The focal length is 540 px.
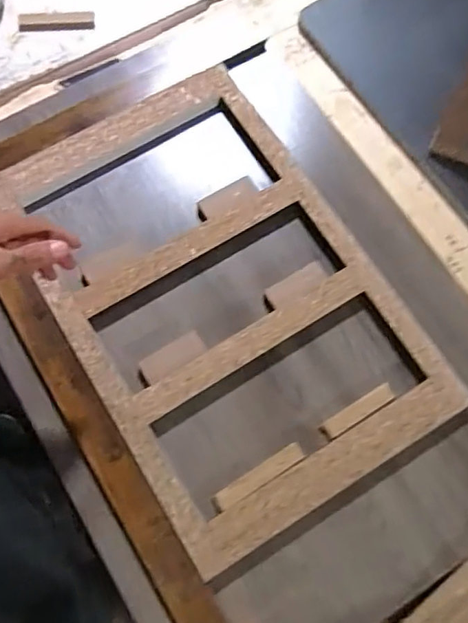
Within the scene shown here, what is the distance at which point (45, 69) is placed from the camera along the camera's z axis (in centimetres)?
79.1

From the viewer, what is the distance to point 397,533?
2.004 ft

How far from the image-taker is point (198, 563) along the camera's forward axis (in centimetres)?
58.6

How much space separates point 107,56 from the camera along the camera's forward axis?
802 millimetres

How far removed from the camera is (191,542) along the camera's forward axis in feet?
1.934

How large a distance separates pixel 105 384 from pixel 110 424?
0.158ft

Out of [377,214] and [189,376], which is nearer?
[189,376]

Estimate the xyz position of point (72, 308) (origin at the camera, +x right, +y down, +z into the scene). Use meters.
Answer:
(-0.199, -0.004, 0.664)

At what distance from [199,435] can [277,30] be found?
2.000 feet

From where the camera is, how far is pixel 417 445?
64.3 centimetres

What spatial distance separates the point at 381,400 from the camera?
648 mm

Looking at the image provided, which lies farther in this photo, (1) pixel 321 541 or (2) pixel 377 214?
(2) pixel 377 214

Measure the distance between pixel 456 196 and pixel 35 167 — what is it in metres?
0.581

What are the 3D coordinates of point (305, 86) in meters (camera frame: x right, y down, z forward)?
(0.105, -0.332, 0.808)

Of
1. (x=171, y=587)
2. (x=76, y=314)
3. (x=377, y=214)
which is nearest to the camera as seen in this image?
(x=171, y=587)

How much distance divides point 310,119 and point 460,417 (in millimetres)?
468

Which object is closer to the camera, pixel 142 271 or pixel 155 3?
pixel 142 271

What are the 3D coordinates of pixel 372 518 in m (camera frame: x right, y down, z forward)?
(0.158, 0.236, 0.619)

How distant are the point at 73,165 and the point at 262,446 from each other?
1.444 feet

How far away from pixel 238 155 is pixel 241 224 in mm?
118

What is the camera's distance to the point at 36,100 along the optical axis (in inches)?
30.08

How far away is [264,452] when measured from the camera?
64.1cm

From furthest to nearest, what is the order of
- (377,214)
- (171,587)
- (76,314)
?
(377,214), (76,314), (171,587)
